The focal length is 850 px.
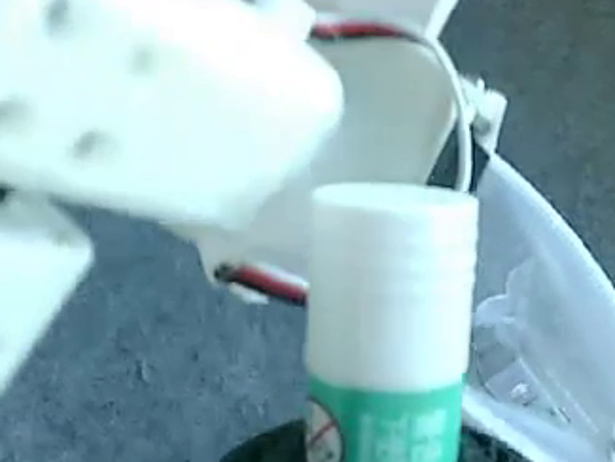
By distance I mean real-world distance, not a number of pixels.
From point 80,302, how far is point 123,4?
0.348 meters

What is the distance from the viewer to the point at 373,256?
0.336ft

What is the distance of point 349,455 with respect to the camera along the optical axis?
0.108 meters

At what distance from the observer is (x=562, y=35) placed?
0.454 meters

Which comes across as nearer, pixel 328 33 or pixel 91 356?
pixel 328 33

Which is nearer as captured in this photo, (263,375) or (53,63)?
(53,63)

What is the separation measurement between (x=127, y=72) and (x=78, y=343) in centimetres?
33.6

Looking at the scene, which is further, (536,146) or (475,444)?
(536,146)

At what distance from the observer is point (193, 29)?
87 millimetres

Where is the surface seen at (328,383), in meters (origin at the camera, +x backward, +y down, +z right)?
(-0.108, 0.019, 0.003)

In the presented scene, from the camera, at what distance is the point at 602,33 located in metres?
0.452

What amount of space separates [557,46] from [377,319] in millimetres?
385

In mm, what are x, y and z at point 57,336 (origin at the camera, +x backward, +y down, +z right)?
(-404, 48, -112)

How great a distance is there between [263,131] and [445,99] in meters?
0.051

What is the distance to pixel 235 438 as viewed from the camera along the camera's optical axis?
1.213 ft

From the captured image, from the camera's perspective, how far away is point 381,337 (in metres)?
0.104

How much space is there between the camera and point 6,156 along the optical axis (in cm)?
7.9

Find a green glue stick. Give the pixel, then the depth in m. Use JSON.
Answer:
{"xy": [385, 455], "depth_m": 0.107}

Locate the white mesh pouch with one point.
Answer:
(591, 377)
